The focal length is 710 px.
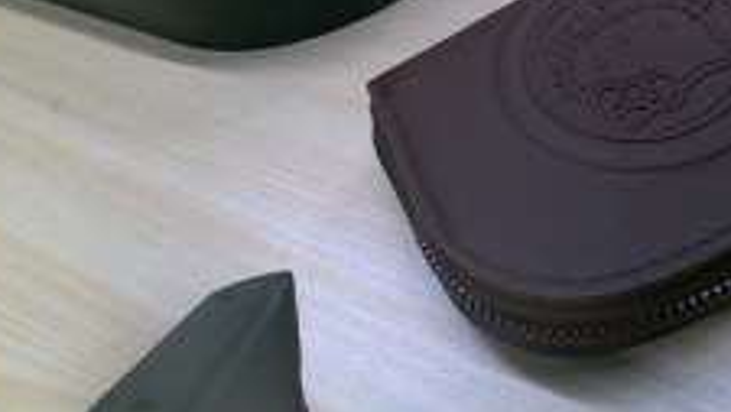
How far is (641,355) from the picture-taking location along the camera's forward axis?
5.24 inches

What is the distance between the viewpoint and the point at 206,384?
0.07 meters

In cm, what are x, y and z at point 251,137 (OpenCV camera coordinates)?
(-3.1, -1.9, 21.0)

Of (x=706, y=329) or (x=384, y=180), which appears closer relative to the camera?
(x=706, y=329)

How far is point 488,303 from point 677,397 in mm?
41

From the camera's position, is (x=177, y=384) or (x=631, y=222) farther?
(x=631, y=222)

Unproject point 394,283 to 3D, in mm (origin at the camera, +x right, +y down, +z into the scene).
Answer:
(7, 18, 165)

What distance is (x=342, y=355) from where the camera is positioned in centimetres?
15.9

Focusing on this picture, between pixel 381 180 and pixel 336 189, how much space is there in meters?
0.01

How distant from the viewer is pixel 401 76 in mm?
163

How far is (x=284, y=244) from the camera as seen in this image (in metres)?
0.18

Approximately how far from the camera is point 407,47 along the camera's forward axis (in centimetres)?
20.9

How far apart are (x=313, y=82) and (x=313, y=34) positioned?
1.9 cm

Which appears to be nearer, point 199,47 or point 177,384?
point 177,384

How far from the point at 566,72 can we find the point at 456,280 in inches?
1.96

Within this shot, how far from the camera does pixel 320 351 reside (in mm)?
162

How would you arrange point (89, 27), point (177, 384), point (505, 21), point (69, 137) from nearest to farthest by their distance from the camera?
point (177, 384)
point (505, 21)
point (69, 137)
point (89, 27)

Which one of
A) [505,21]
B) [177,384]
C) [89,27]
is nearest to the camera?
[177,384]

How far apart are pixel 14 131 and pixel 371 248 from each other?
0.466ft

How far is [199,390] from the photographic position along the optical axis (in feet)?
0.23

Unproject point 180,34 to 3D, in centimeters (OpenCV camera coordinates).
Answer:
(-5.7, -5.4, 24.2)

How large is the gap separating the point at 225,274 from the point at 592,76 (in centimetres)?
10.2

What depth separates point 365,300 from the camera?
166 mm
